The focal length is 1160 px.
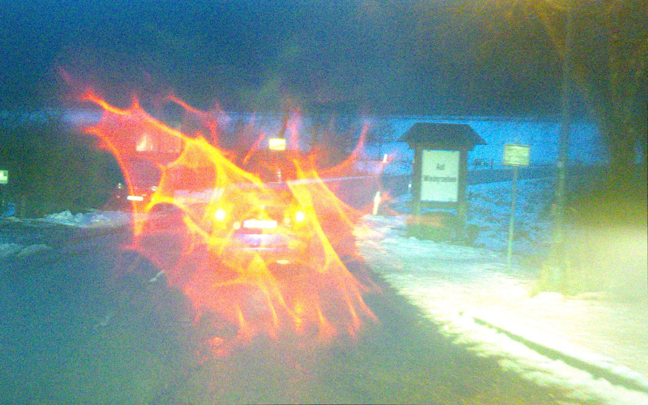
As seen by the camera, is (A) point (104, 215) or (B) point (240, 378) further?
(A) point (104, 215)

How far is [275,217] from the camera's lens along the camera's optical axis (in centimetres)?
1804

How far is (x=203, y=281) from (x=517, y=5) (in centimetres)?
669

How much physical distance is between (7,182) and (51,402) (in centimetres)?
2144

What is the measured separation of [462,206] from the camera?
28175mm

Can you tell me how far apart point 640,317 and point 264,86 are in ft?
188

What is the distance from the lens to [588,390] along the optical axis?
28.6 ft

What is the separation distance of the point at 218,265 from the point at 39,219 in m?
12.1

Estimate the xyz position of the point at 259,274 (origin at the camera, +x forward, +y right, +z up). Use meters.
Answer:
(18.03, -0.97, -1.18)

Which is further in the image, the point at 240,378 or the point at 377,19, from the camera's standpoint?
the point at 377,19

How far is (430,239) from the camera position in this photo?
90.6 ft

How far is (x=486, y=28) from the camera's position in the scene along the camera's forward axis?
21353 millimetres

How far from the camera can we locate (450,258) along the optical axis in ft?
80.0

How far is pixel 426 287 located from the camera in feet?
54.6

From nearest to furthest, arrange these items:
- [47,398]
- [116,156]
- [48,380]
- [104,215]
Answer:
[47,398] → [48,380] → [104,215] → [116,156]

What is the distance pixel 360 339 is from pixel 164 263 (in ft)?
33.7

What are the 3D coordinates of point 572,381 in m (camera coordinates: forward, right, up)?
(9.03, 1.96, -1.42)

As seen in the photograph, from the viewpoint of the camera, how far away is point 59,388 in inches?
339

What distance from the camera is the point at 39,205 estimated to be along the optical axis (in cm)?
2964

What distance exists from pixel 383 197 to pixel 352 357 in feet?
109

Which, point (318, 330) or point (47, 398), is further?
point (318, 330)

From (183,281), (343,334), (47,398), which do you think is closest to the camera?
(47,398)

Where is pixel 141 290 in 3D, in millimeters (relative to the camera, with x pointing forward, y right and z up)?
(16133, -2509, -1269)
